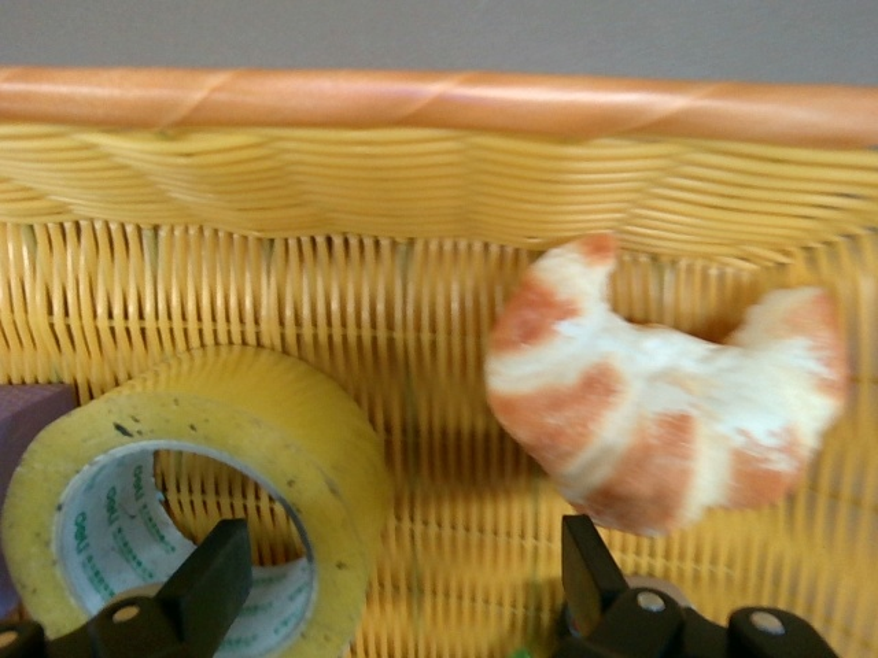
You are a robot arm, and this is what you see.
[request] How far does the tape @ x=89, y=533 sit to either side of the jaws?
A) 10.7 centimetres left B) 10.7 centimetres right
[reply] A)
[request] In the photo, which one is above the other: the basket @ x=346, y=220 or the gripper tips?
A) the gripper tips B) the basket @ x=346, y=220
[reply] B)
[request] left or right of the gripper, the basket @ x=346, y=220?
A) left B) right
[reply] A)
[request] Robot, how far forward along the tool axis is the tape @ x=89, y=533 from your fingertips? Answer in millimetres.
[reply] 13 millimetres
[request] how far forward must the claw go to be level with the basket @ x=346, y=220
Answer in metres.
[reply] 0.008 metres
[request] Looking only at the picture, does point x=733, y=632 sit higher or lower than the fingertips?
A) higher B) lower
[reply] B)
